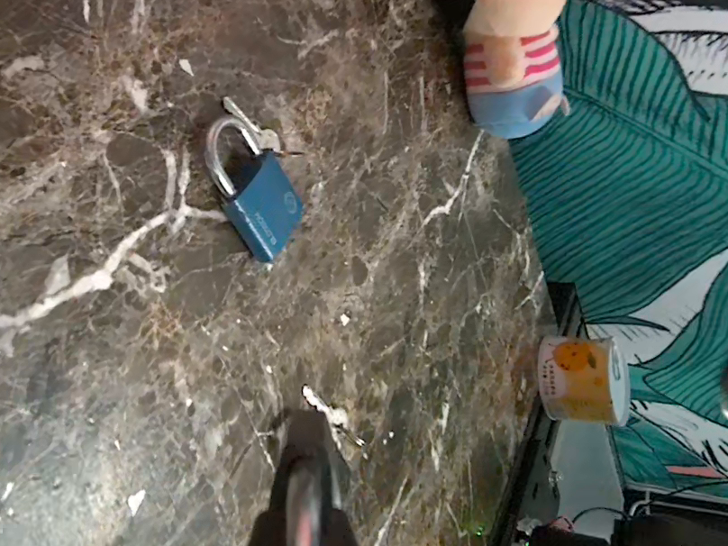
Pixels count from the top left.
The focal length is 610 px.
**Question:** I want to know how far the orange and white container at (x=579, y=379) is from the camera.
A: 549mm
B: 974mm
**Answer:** A

